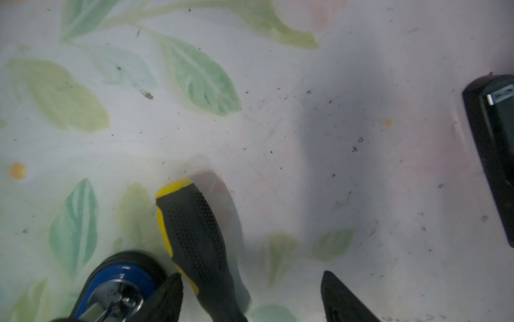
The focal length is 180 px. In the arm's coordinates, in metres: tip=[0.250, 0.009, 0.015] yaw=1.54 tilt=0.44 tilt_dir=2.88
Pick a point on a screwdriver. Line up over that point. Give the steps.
Screwdriver: at (188, 225)
Where the gripper would land: (248, 265)
Offset right in the image ≈ -0.029 m
Offset up in the image ≈ 0.029 m
Image right, in the arm's axes = (cos(yaw), sin(yaw)) = (cos(1.54), sin(1.54)) = (0.031, 1.000)
Image up, in the arm's axes = (-sin(yaw), cos(yaw)) = (-1.000, 0.031)
Move = offset right × image right + offset up × image up = -0.029 × (0.031, 1.000) + 0.029 × (-1.000, 0.031) = (-0.030, -0.028) m
New position = tip + move = (0.250, 0.009) + (-0.030, -0.028) = (0.220, -0.019) m
Distance to move = √((-0.030)² + (-0.028)²) = 0.041 m
Lined up before moving (within 0.02 m)? 0.041 ≥ 0.02, so no
